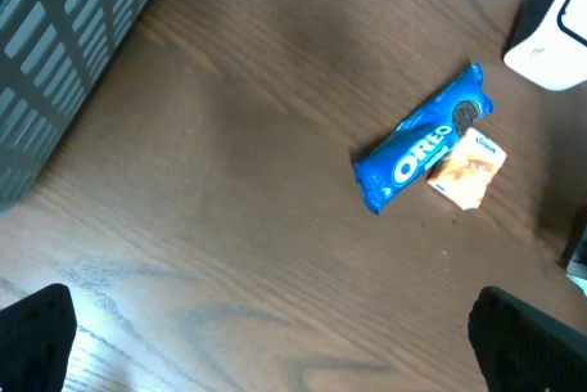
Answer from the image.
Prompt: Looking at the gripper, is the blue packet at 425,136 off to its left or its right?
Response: Right.

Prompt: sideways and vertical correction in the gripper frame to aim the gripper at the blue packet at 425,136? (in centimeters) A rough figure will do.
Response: 15cm to the right, 9cm down.

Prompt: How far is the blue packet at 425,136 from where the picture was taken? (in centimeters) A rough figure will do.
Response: ~41cm.

